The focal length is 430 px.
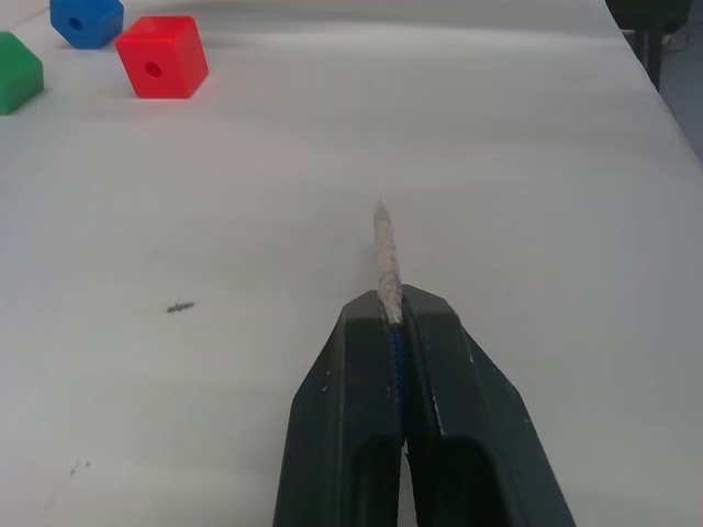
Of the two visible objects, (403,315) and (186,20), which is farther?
(186,20)

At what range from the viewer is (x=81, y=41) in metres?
0.253

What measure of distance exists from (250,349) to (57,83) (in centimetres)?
22.4

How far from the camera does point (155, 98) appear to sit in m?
0.212

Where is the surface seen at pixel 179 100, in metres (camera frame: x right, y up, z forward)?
(-0.086, 0.081, 0.217)

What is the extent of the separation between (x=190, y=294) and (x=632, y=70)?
9.11 inches

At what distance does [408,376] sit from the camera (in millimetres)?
73

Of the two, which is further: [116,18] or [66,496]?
[116,18]

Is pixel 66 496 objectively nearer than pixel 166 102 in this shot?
Yes

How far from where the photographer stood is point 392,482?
0.060 m

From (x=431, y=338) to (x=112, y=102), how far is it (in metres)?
0.224

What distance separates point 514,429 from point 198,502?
6.9 cm

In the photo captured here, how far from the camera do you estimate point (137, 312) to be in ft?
0.417

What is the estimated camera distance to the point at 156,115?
20.9 centimetres

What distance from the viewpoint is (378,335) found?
0.071 m

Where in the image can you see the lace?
(387,265)

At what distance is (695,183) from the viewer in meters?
0.151

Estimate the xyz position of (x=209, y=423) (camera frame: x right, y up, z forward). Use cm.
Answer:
(-3.4, -3.9, 10.3)
